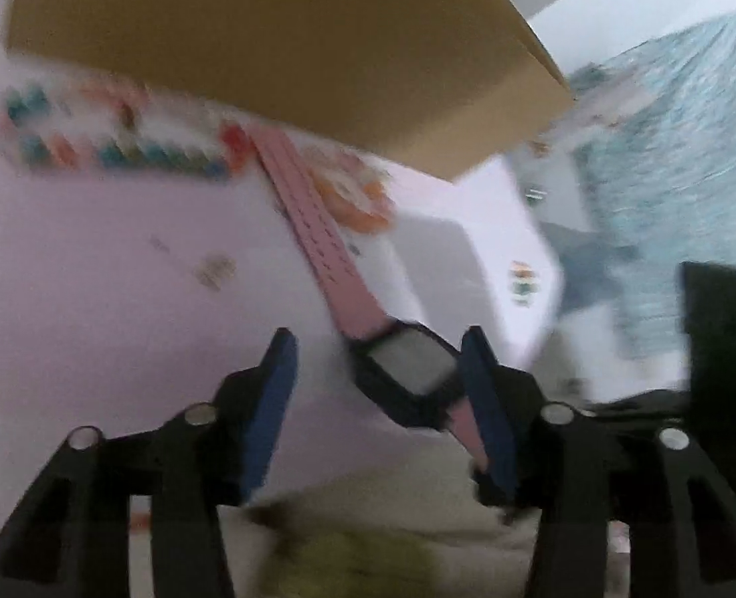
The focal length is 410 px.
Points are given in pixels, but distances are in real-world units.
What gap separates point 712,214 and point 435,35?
170.5 cm

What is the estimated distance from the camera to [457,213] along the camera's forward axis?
0.251 m

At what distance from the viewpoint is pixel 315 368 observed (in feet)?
0.450

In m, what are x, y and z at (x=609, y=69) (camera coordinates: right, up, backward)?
(1.054, 0.956, -1.344)

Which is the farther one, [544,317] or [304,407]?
[544,317]

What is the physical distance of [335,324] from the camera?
150 millimetres

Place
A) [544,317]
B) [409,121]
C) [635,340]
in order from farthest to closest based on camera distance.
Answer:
[635,340] → [544,317] → [409,121]

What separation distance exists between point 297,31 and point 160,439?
0.467 ft

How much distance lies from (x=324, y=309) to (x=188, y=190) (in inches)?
2.48

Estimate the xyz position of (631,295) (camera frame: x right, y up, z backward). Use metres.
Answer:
(1.099, -0.025, -1.473)

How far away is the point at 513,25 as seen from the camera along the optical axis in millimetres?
241

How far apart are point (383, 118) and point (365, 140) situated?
0.74 inches

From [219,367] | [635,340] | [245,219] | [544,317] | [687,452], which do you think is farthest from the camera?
[635,340]

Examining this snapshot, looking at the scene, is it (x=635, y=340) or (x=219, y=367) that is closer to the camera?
(x=219, y=367)

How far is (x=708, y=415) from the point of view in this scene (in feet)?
0.477

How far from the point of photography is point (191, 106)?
0.132m

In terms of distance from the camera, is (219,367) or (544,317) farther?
(544,317)

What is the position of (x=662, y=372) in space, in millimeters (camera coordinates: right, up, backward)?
(1273, -374, -1445)

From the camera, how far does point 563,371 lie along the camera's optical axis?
1714 mm

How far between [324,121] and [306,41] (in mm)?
54

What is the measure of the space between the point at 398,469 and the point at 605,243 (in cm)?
168.5

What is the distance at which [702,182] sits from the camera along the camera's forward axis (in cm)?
118.6

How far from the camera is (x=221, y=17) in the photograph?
114 mm
